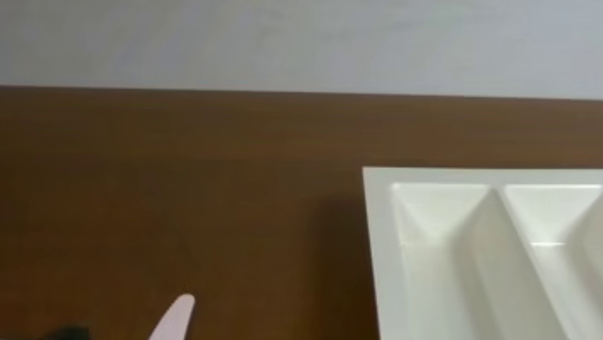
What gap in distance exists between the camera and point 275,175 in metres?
0.463

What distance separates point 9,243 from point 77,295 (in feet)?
0.261

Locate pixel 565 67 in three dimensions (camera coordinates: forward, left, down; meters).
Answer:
(0.586, -0.300, -0.116)

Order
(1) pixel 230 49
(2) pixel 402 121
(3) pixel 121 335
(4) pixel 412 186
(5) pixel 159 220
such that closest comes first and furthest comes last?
1. (3) pixel 121 335
2. (4) pixel 412 186
3. (5) pixel 159 220
4. (2) pixel 402 121
5. (1) pixel 230 49

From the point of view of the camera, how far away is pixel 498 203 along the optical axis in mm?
357

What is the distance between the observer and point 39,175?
0.467 meters

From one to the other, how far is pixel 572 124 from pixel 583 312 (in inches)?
10.87

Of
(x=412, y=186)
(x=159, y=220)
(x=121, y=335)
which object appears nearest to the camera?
(x=121, y=335)

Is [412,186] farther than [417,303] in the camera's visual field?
Yes

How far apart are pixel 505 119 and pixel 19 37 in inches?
20.46

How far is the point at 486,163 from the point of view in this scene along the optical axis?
0.475 m

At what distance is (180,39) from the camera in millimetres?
595

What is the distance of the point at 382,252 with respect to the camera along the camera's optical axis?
31.4cm

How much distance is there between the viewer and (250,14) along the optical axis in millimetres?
578

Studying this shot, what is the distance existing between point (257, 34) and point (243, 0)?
37mm

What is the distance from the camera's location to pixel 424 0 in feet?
1.837

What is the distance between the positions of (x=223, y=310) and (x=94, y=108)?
330 mm

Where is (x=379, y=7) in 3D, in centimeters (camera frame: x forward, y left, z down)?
(56.7, -8.3, -17.2)

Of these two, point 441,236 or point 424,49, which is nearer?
point 441,236

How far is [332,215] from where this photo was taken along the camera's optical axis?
41.4cm

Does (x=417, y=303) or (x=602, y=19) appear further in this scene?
(x=602, y=19)

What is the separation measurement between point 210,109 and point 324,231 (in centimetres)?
23.5

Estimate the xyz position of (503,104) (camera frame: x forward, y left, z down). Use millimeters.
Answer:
(582, -224, -72)
